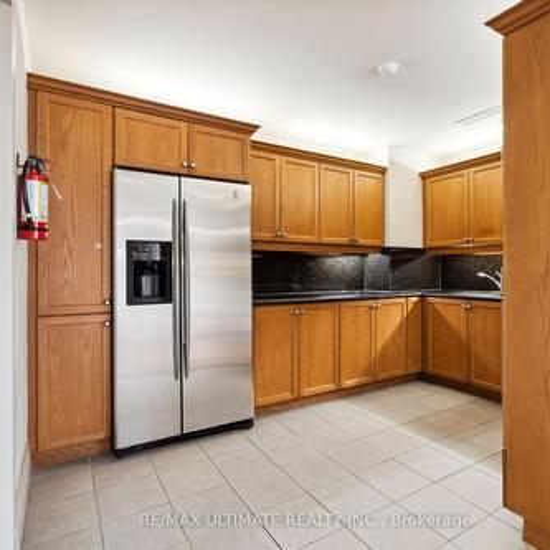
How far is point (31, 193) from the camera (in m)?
1.74
